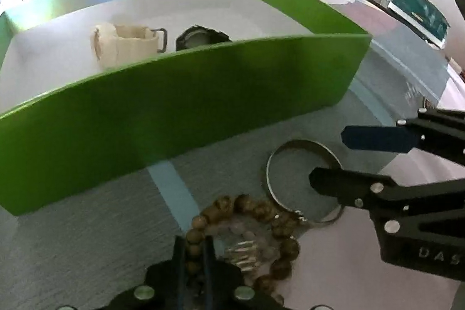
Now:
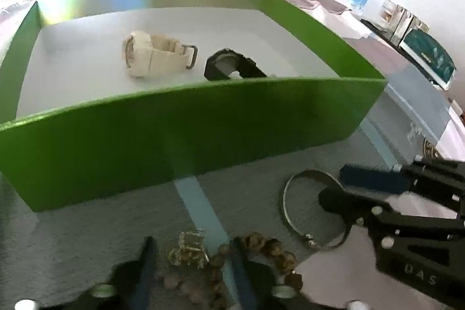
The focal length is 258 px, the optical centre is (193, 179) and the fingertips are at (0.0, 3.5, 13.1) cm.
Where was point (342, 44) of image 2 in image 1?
[323, 6]
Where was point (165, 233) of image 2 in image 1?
[139, 223]
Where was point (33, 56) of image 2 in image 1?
[6, 64]
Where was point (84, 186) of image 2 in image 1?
[55, 183]
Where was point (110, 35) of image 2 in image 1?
[81, 32]
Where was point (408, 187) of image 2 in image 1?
[416, 143]
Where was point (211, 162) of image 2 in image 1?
[185, 144]
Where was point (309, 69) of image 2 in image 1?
[283, 32]
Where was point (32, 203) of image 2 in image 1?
[10, 208]
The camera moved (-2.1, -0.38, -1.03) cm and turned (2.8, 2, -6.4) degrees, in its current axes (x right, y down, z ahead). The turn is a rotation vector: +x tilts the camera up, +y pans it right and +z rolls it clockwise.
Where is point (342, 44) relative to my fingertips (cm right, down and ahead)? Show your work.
In image 1: (323, 6)
Lens distortion: too large to triangulate
Depth ≈ 18.7 cm
Right of the camera ≈ 14.1 cm
Down from the camera ≈ -12.7 cm
From the fingertips = (right, down, depth) - fingertips = (14.1, -12.7, 18.7) - (0.0, 3.5, 13.1) = (14.1, -16.2, 5.6) cm
Between the fingers? no
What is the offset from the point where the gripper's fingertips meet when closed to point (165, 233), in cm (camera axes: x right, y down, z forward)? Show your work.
In image 1: (139, 223)
Lens distortion: small
Corrected for the turn = (139, 223) rotated by (-2.8, -2, 6.4) degrees = (124, 230)
Shift in x = 124 - 165 = -41 px
Pixels from centre = 124 - 193 = -69 px
Depth = (focal length × move right - pixels from centre × move ahead) / shift = (258 × (-2.1) - (-69) × (-1.03)) / (-41) = (-541.8 - 71.07) / (-41) = -612.87 / (-41) = 14.9 cm
Right of the camera = (x - centre x) × depth / focal length = (165 - 193) × 14.9 / 258 = -1.6 cm
Down from the camera = (y - centre y) × depth / focal length = (233 - 179) × 14.9 / 258 = 3.1 cm
From the fingertips = (right, down, depth) - fingertips = (-1.6, 3.1, 14.9) - (0.0, 3.5, 13.1) = (-1.6, -0.4, 1.8) cm
Between the fingers? no
